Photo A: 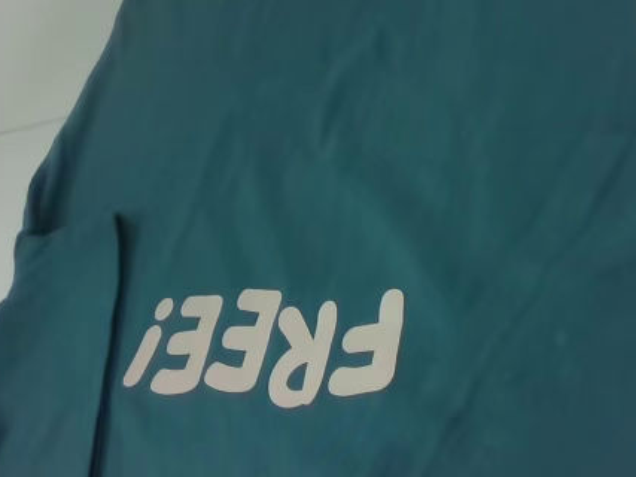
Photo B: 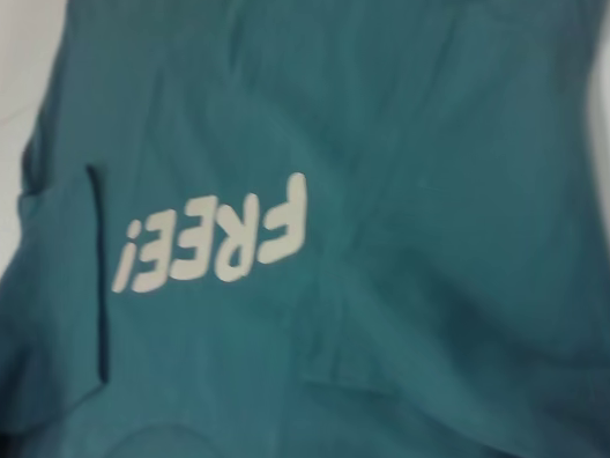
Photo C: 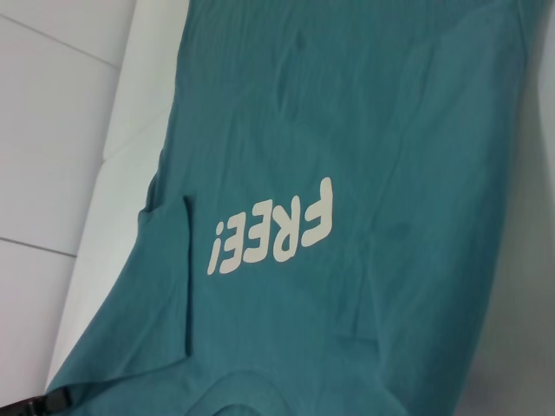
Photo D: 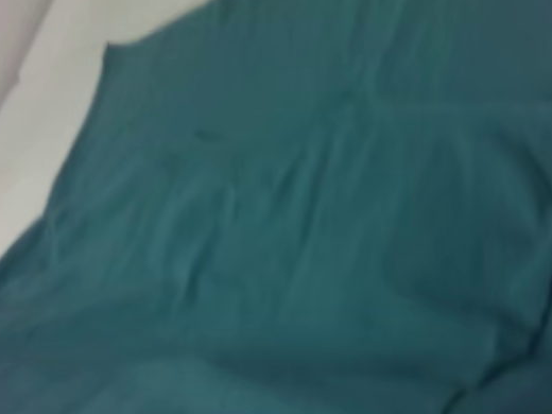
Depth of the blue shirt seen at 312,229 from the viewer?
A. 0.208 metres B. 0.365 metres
B
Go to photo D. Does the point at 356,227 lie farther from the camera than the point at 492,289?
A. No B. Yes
B
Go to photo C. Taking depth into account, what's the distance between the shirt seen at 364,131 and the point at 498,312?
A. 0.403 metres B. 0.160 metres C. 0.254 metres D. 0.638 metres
B
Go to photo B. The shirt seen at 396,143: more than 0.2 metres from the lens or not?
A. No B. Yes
B
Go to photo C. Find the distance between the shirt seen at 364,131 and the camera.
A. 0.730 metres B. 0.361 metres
B
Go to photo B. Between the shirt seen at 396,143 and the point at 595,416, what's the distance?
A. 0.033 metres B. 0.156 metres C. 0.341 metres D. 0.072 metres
B
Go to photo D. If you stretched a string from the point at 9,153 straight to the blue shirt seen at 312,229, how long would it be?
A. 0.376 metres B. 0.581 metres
B
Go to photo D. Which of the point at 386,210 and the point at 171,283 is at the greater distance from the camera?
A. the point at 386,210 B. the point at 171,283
B
